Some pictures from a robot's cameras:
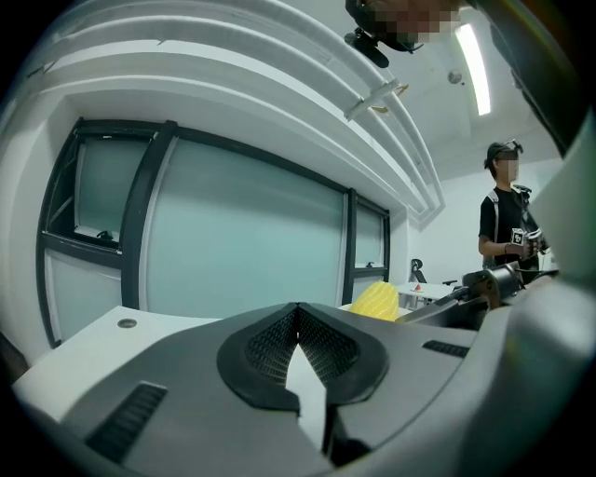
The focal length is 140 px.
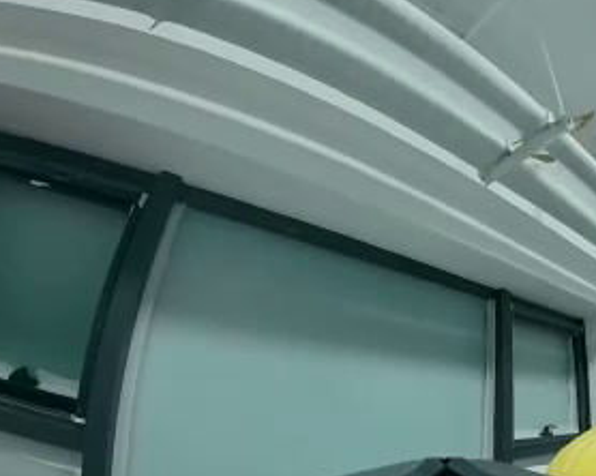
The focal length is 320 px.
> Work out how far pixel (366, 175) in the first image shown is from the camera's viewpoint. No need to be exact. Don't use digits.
one hundred eight centimetres
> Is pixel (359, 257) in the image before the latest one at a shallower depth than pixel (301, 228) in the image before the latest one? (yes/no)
no
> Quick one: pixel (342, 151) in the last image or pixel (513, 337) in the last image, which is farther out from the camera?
pixel (513, 337) in the last image
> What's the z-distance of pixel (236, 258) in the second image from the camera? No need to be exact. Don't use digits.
one hundred twenty-five centimetres
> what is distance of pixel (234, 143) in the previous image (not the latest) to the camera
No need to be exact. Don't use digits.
seventy-eight centimetres
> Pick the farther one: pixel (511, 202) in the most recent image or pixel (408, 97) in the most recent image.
pixel (511, 202) in the most recent image
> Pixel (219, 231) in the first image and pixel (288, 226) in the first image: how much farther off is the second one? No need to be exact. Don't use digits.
twenty-five centimetres
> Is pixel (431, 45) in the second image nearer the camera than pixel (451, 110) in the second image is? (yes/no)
yes
